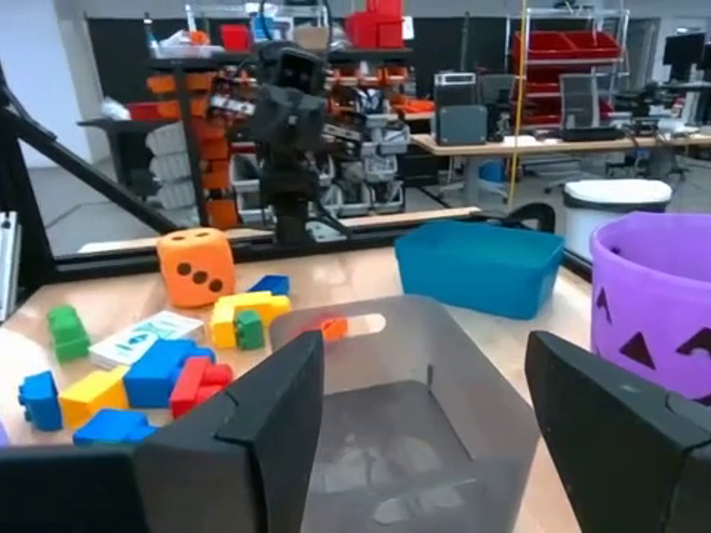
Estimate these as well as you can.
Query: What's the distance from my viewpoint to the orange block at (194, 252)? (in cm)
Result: 56.2cm
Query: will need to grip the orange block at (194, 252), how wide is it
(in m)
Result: 0.080m
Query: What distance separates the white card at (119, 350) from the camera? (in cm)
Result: 45.8cm
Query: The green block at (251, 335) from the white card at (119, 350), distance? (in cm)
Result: 12.4cm
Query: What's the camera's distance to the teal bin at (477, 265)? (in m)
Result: 0.532m
